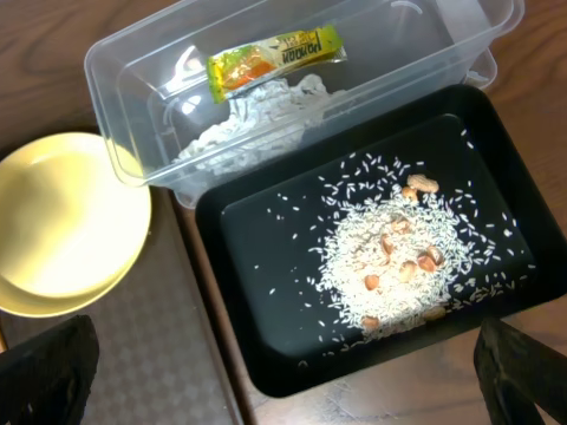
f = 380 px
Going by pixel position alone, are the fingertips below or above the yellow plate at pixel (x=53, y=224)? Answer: below
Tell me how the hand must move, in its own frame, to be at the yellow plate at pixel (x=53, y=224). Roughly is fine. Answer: left: 245 millimeters / down: 112 millimeters / forward: 291 millimeters
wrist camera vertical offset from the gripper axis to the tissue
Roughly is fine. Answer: up: 4 millimeters
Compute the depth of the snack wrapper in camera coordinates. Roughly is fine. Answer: 366 millimeters
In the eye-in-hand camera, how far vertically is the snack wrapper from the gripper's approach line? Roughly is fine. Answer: up: 51 millimeters
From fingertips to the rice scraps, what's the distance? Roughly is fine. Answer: 269 millimeters
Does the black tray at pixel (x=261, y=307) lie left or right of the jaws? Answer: left
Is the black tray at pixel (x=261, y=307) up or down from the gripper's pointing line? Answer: down
